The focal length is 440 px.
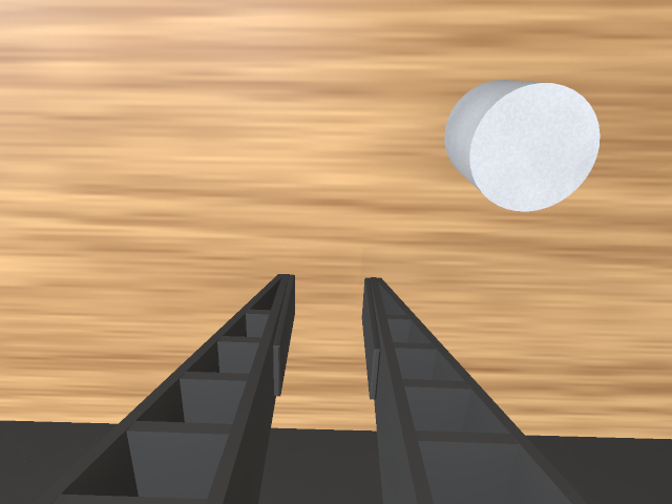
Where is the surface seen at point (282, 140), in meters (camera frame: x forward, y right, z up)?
(0.148, -0.018, 0.038)

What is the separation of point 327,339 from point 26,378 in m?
0.132

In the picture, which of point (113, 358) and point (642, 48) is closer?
point (642, 48)

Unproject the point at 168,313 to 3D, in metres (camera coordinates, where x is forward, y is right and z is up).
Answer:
(0.176, -0.067, -0.024)

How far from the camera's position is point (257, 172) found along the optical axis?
15.3 centimetres

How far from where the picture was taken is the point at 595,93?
0.460ft

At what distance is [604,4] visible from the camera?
0.429ft

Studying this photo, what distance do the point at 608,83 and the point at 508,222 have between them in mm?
52

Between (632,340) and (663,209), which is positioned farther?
(632,340)

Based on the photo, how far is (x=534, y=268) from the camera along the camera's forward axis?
0.538 feet

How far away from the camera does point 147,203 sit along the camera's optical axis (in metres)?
0.158

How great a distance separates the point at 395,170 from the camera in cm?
15.1

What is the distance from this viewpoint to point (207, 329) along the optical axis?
0.178 m

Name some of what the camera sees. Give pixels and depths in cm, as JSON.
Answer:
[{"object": "cylinder", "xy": [523, 142], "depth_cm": 11.4}]

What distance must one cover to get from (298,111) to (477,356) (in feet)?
0.387

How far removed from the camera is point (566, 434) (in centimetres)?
19.4

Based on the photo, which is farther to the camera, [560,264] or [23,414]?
[23,414]
